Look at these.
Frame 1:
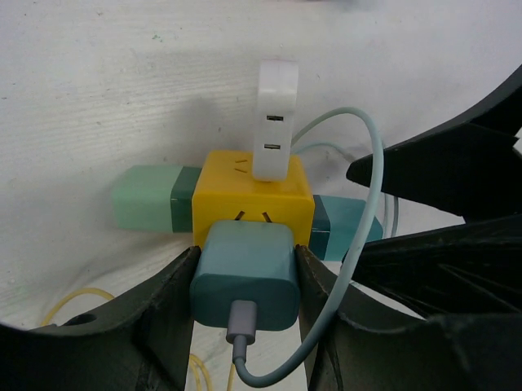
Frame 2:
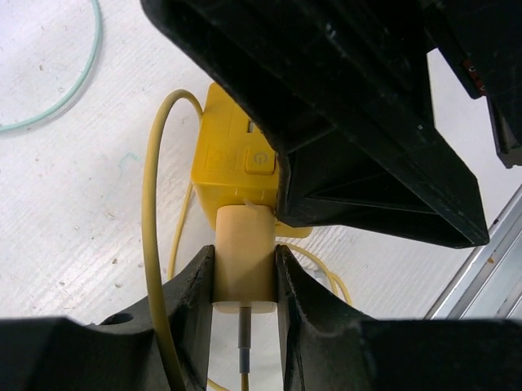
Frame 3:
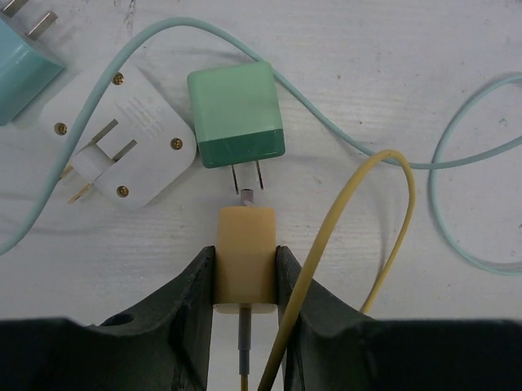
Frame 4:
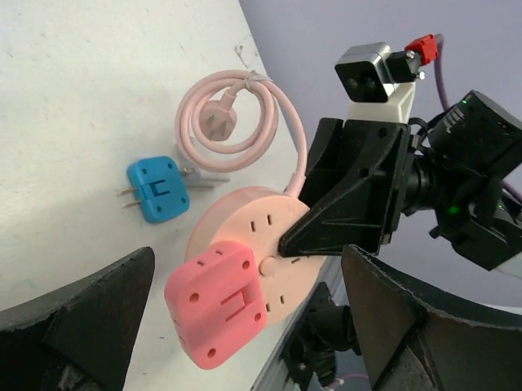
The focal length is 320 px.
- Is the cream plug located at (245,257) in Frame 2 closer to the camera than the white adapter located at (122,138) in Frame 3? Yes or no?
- yes
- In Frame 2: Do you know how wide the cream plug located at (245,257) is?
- 2.4 cm
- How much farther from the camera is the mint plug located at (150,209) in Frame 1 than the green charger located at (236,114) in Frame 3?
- 2.3 cm
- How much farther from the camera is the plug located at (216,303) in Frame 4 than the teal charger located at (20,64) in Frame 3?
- 4.2 cm
